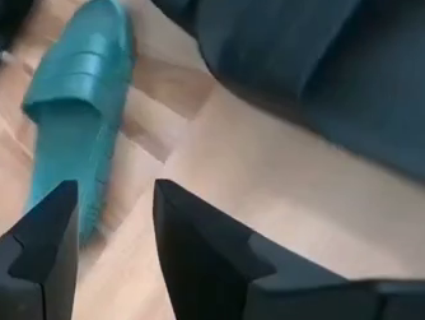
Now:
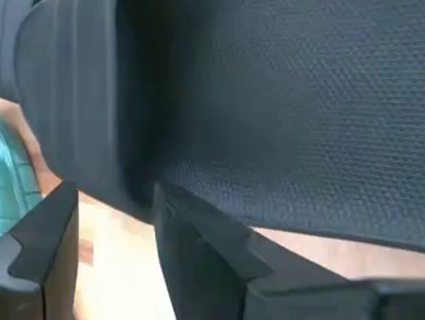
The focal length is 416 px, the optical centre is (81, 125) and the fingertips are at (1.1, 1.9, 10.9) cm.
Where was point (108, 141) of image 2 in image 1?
[306, 70]
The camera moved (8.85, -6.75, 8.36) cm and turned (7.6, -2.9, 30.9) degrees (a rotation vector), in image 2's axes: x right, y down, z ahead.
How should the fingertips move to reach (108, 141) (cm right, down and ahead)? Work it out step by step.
Same point in image 1: (306, 70)
Lens distortion: small
Corrected for the turn = (306, 70) rotated by (-7.6, 2.9, -30.9) degrees = (280, 9)
Parallax in x = 280 - 108 = 172 px
Pixels from centre = 280 - 81 = 199 px
Depth = (focal length * move right - pixels from centre * move ahead) / parallax = (416 * 8.85 - 199 * 8.36) / 172 = (3681.6 - 1663.64) / 172 = 2017.96 / 172 = 11.7 cm
Right of the camera = (x - centre x) * depth / focal length = (108 - 81) * 11.7 / 416 = 0.8 cm
Down from the camera = (y - centre y) * depth / focal length = (141 - 125) * 11.7 / 416 = 0.4 cm
Offset = (right, down, depth) - fingertips = (0.8, 0.4, 11.7) - (1.1, 1.9, 10.9) = (-0.3, -1.5, 0.8) cm
If I closed now, would that point be between the fingertips? maybe
